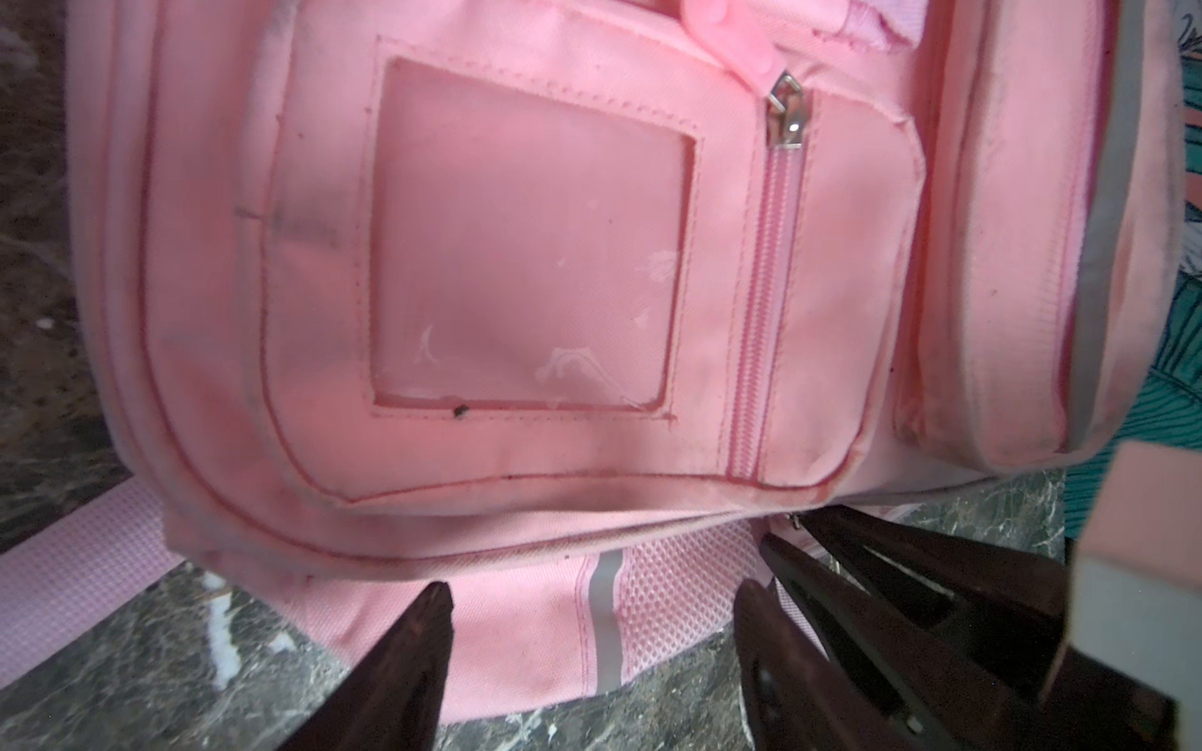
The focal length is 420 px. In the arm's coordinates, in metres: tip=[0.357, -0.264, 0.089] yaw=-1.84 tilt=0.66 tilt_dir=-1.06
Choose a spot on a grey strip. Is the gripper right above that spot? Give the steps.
Grey strip: pixel (1078, 418)
Where the gripper would land: (547, 565)
Gap right in the image ~ 0.185 m
Gap up in the image ~ 0.030 m
Image right, in the arm's axes = (cos(yaw), sin(yaw)) = (cos(-1.84), sin(-1.84)) = (-0.266, -0.964)
Image up, in the arm's axes = (-sin(yaw), cos(yaw)) = (0.964, -0.266)
Move = gap right * image right + gap up * image up = 0.185 * (-0.266, -0.964) + 0.030 * (0.964, -0.266) = (-0.020, -0.186) m
New position = tip + move = (0.357, -0.264) + (-0.020, -0.186) = (0.337, -0.450) m
Distance to move = sqrt((-0.020)**2 + (-0.186)**2) = 0.187 m
Lined up (within 0.02 m)? 0.187 >= 0.02, so no
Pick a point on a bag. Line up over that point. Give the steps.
Bag: pixel (519, 308)
Where the gripper would land: (547, 565)
Gap right in the image ~ -0.011 m
Gap up in the image ~ 0.062 m
Image right, in the arm's axes = (cos(yaw), sin(yaw)) = (cos(-1.84), sin(-1.84)) = (-0.266, -0.964)
Image up, in the arm's axes = (-sin(yaw), cos(yaw)) = (0.964, -0.266)
Move = gap right * image right + gap up * image up = -0.011 * (-0.266, -0.964) + 0.062 * (0.964, -0.266) = (0.063, -0.006) m
New position = tip + move = (0.357, -0.264) + (0.063, -0.006) = (0.420, -0.270) m
Distance to move = sqrt(0.063**2 + (-0.006)**2) = 0.063 m
Lined up before moving (within 0.02 m)? 0.063 >= 0.02, so no
